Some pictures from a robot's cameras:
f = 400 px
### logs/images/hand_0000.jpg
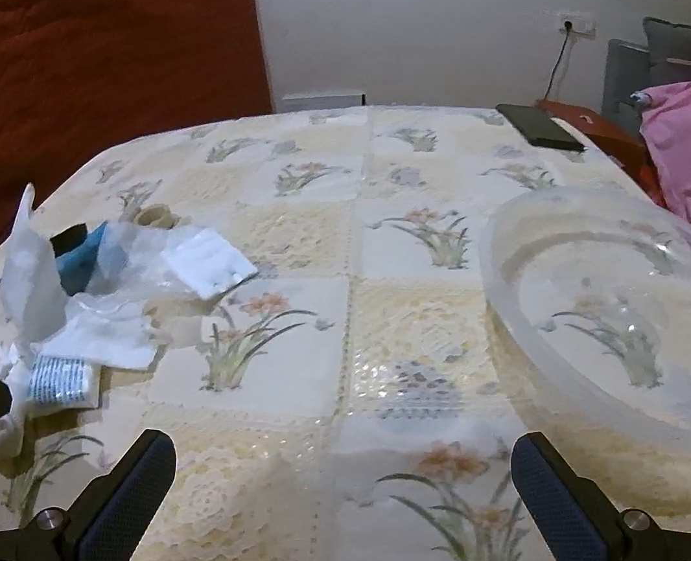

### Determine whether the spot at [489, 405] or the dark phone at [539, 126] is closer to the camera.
the spot at [489, 405]

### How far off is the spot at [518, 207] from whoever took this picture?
310 millimetres

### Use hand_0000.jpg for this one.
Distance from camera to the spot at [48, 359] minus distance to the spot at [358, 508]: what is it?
49 millimetres

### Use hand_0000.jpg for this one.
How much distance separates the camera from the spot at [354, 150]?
421 millimetres

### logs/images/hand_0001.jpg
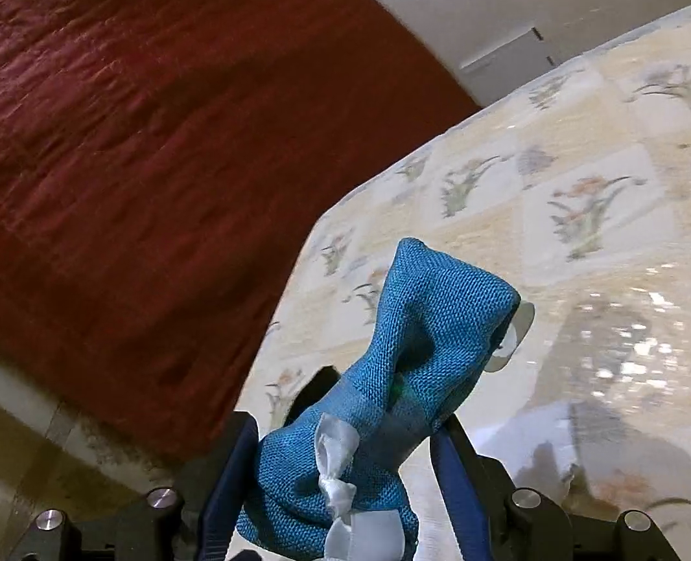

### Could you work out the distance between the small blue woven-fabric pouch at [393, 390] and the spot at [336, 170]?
918 millimetres

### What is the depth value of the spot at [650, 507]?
104 millimetres

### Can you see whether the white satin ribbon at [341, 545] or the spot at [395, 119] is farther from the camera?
the spot at [395, 119]

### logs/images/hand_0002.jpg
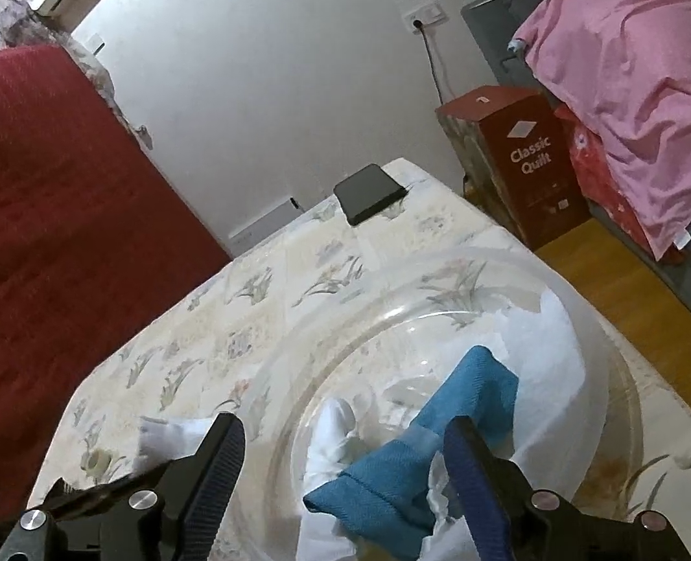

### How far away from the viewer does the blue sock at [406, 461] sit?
148 millimetres

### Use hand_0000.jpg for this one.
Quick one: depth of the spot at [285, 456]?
167 millimetres

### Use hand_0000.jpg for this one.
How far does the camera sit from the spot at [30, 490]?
146 millimetres

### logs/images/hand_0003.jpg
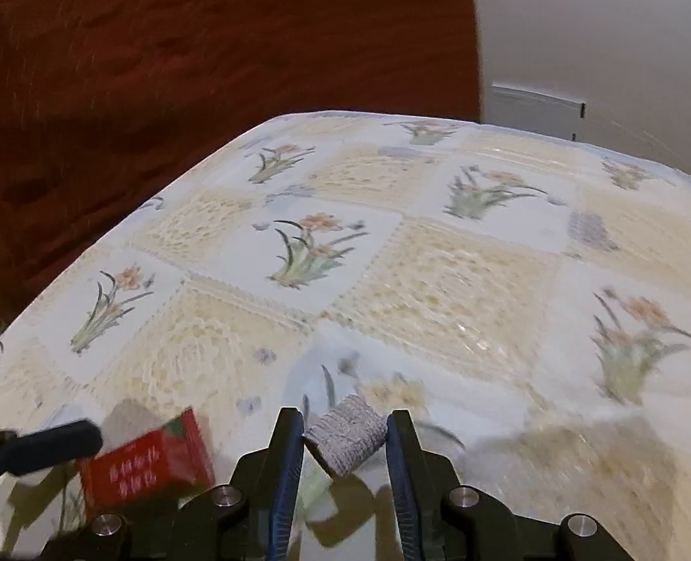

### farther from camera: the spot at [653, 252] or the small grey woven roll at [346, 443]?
the spot at [653, 252]

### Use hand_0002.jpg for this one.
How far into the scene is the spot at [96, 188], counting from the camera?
1287 millimetres

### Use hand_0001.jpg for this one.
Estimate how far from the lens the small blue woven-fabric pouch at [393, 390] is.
100 millimetres

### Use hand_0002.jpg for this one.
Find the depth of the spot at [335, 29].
1461 millimetres

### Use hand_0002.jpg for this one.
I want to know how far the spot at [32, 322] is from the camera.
816 millimetres

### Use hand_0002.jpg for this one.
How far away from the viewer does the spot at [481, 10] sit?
1294 millimetres

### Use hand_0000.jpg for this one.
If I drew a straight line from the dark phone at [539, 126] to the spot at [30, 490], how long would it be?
624 millimetres

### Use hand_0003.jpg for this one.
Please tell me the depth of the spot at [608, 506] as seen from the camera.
107 millimetres

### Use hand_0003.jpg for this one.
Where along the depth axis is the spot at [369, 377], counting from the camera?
171 millimetres

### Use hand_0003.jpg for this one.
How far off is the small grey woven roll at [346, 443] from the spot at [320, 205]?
202 millimetres

